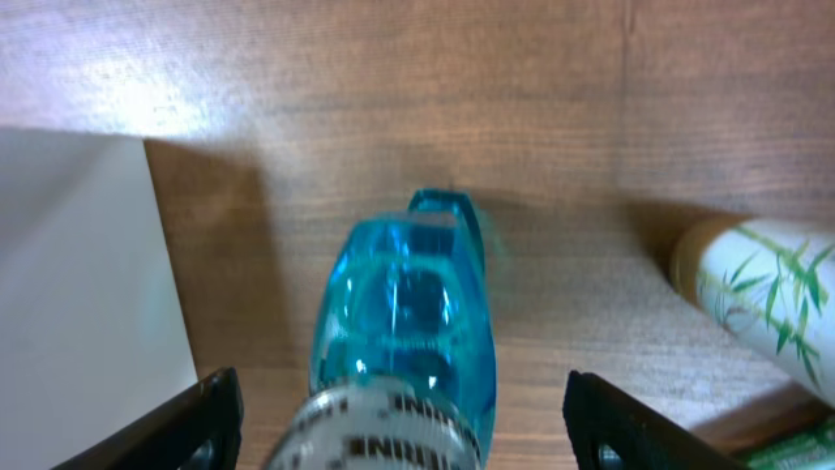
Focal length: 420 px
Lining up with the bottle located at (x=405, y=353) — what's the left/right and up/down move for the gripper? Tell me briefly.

Move the gripper 0.002 m to the left and 0.013 m up.

